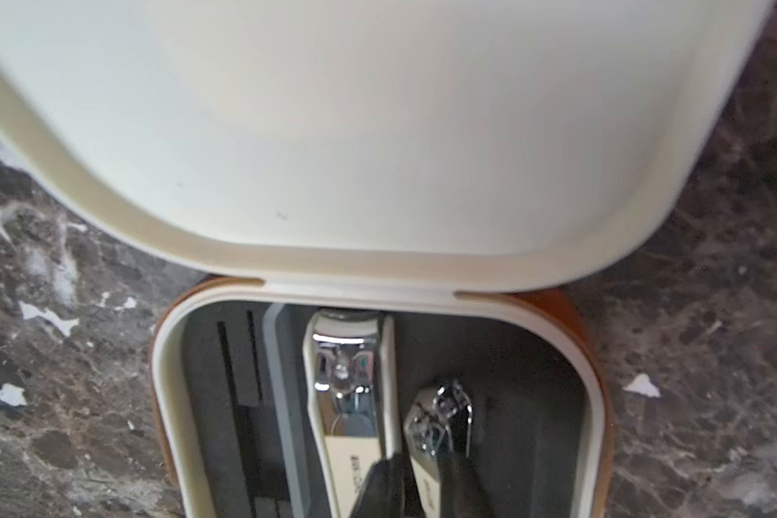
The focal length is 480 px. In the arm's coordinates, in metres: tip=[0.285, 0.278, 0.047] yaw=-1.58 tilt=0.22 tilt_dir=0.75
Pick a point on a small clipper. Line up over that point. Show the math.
Small clipper: at (347, 341)
Where the gripper would land: (429, 419)
Gap right in the image ~ -0.017 m
Gap up in the image ~ 0.020 m
Image right, in the arm's axes = (cos(yaw), sin(yaw)) = (cos(-1.58), sin(-1.58)) = (-0.009, -1.000)
Image up, in the arm's axes = (-sin(yaw), cos(yaw)) = (1.000, -0.009)
Move = gap right * image right + gap up * image up = -0.017 * (-0.009, -1.000) + 0.020 * (1.000, -0.009) = (0.020, 0.017) m
New position = tip + move = (0.285, 0.278) + (0.020, 0.017) = (0.305, 0.295) m
Length of the move = sqrt(0.020**2 + 0.017**2) = 0.026 m
Lined up to begin with (within 0.02 m)? 0.026 >= 0.02, so no
